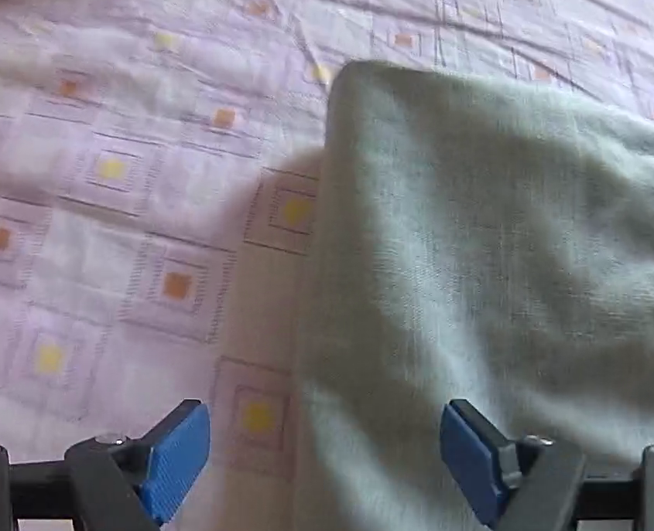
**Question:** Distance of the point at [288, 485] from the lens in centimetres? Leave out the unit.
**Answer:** 19.1

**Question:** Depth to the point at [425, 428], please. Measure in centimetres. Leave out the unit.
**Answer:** 18.4

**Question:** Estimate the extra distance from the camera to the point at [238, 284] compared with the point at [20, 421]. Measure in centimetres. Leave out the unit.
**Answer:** 3.6

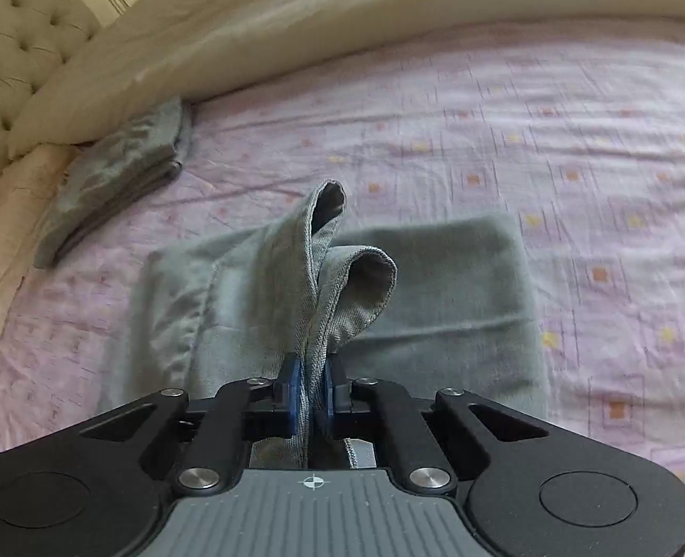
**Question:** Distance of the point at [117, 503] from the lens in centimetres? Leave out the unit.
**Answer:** 4.5

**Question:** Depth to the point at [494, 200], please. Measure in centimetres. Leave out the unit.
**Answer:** 26.6

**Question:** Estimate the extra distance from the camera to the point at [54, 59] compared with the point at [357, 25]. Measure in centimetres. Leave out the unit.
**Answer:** 40.5

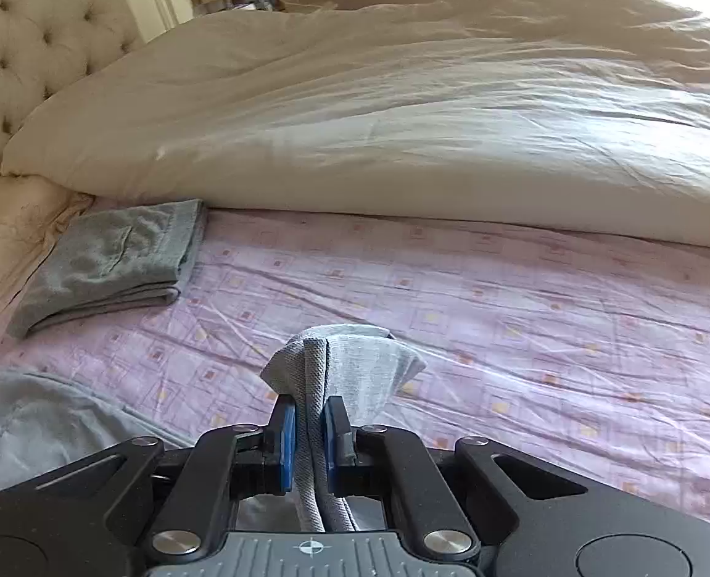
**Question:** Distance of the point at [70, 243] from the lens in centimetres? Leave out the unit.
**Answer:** 63.0

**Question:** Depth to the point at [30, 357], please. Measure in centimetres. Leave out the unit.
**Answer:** 51.2

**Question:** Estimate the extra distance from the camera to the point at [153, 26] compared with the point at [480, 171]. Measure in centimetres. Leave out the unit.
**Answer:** 74.3

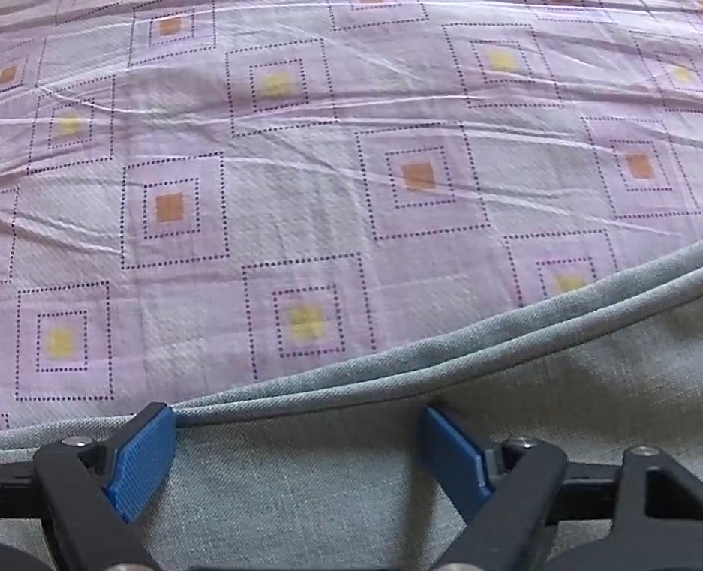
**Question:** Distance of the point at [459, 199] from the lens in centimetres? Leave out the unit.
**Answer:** 17.0

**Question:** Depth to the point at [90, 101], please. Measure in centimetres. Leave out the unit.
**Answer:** 18.9

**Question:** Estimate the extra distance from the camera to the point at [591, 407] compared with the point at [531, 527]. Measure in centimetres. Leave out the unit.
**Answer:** 7.3

